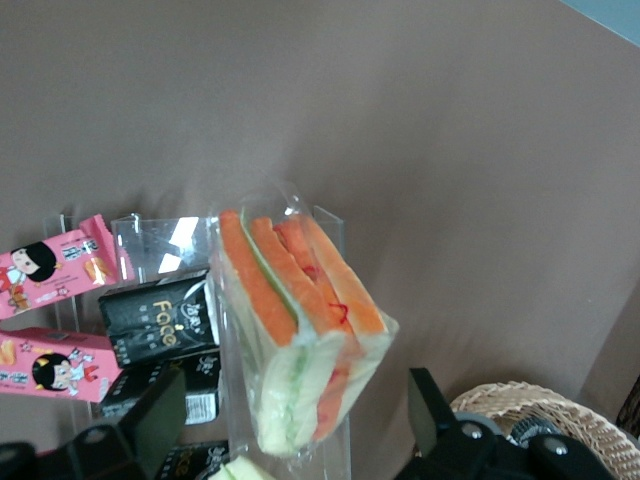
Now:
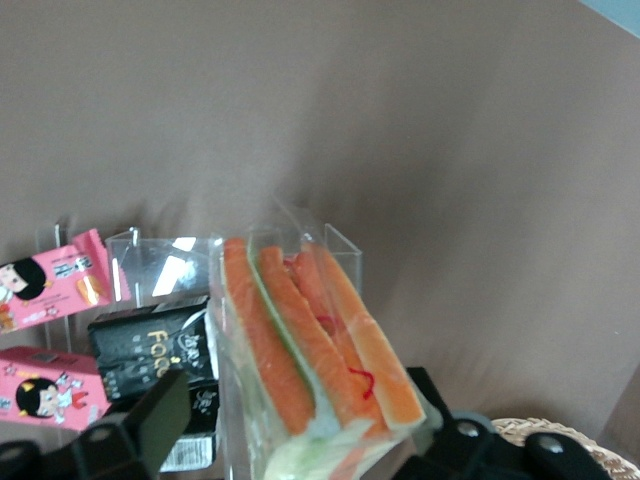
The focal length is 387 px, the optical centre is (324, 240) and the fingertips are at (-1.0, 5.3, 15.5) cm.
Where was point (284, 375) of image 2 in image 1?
[272, 307]
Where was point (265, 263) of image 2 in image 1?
[256, 228]
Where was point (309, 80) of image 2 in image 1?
[295, 72]
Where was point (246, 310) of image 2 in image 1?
[240, 263]
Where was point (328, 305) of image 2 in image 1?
[311, 259]
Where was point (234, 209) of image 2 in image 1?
[228, 194]
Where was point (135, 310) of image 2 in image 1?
[140, 284]
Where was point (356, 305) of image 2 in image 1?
[335, 258]
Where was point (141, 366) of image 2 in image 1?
[148, 334]
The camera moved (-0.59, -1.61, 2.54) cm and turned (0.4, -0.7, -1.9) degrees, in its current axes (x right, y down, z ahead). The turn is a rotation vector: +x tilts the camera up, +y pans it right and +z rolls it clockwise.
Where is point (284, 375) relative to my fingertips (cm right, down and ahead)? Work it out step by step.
Same point in image 1: (272, 307)
Lens distortion: small
With the camera's turn undone = (272, 307) rotated by (-0.4, 0.7, 1.9) degrees = (275, 308)
Disparity in y = 308 − 375 = -67 px
Pixels from centre = 308 − 240 = 68 px
Depth = (focal length × move down − pixels from centre × move ahead) ÷ disparity = (387 × (-1.61) − 68 × 2.54) ÷ (-67) = (-623.07 − 172.72) ÷ (-67) = -795.79 ÷ (-67) = 11.9 cm
Right of the camera = (x − centre x) × depth ÷ focal length = (284 − 324) × 11.9 ÷ 387 = -1.2 cm
Down from the camera = (y − centre y) × depth ÷ focal length = (375 − 240) × 11.9 ÷ 387 = 4.2 cm
Offset = (right, down, depth) − fingertips = (-1.2, 4.2, 11.9) − (-1.0, 5.3, 15.5) = (-0.2, -1.1, -3.6) cm
Between the fingers? maybe
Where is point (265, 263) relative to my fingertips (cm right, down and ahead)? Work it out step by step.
Same point in image 1: (256, 228)
Lens distortion: small
With the camera's turn undone = (256, 228) rotated by (-0.4, 0.7, 1.9) degrees = (261, 229)
Disparity in y = 229 − 263 = -34 px
Pixels from centre = 229 − 240 = -11 px
Depth = (focal length × move down − pixels from centre × move ahead) ÷ disparity = (387 × (-1.61) − (-11) × 2.54) ÷ (-34) = (-623.07 − (-27.94)) ÷ (-34) = -595.13 ÷ (-34) = 17.5 cm
Right of the camera = (x − centre x) × depth ÷ focal length = (265 − 324) × 17.5 ÷ 387 = -2.7 cm
Down from the camera = (y − centre y) × depth ÷ focal length = (263 − 240) × 17.5 ÷ 387 = 1.0 cm
Offset = (right, down, depth) − fingertips = (-2.7, 1.0, 17.5) − (-1.0, 5.3, 15.5) = (-1.7, -4.3, 2.0) cm
Between the fingers? no
